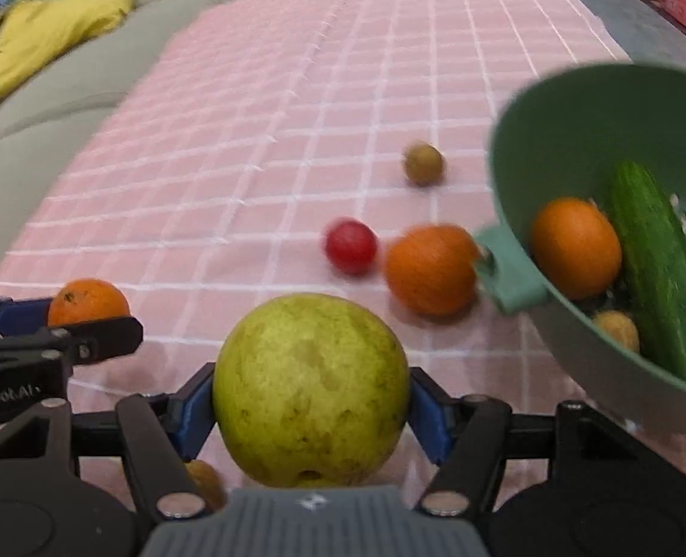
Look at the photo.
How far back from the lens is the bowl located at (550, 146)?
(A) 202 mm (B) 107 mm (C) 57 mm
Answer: (A) 202 mm
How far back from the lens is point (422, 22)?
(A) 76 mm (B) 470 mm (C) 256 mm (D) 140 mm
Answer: (B) 470 mm
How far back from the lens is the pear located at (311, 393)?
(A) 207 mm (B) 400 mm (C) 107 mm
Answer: (C) 107 mm
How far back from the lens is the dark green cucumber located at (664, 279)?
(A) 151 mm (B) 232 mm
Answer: (A) 151 mm
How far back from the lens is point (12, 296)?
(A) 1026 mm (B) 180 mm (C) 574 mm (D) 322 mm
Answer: (D) 322 mm
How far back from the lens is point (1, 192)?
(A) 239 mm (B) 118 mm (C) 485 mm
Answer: (C) 485 mm
